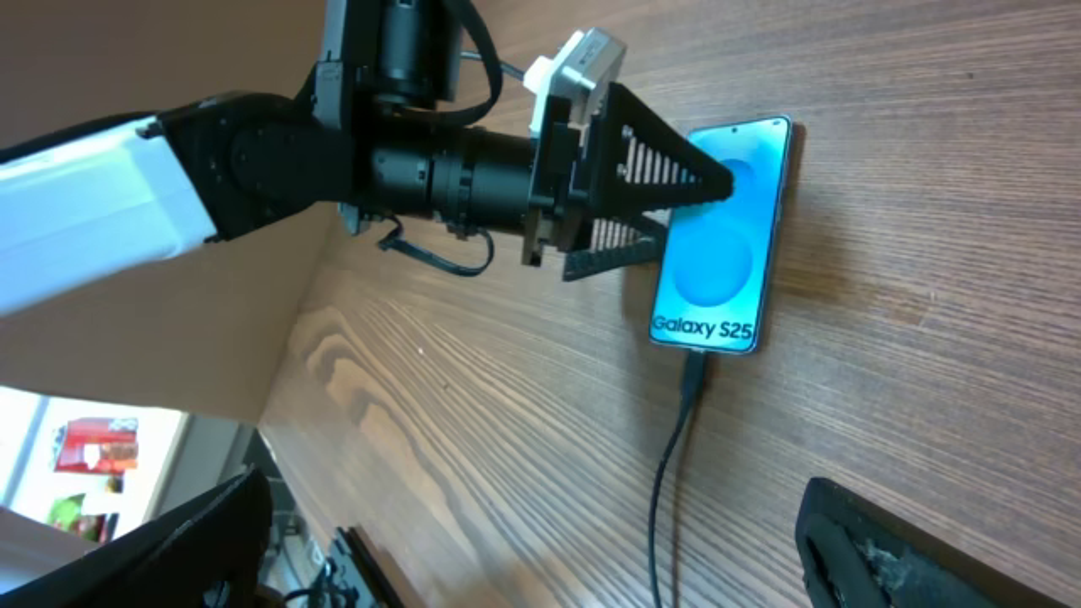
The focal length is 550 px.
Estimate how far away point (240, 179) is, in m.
0.256
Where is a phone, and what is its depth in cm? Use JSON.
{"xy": [715, 264], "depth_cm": 33.3}
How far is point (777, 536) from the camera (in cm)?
27.5
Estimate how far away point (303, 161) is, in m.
0.264
